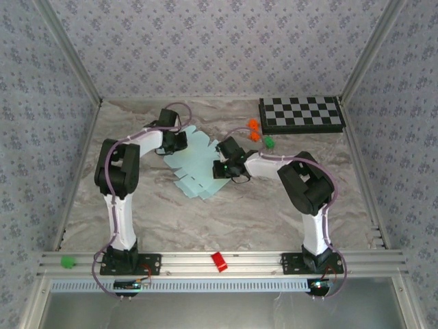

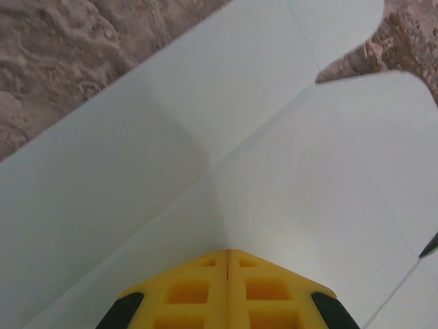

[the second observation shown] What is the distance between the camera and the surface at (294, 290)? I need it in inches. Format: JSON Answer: {"estimate_in": 2.5}
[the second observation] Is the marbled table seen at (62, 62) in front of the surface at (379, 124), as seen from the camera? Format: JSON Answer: {"estimate": true}
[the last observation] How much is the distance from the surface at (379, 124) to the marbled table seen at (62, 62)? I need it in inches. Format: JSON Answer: {"estimate_in": 4.9}
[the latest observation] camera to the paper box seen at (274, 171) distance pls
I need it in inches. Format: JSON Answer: {"estimate_in": 4.0}
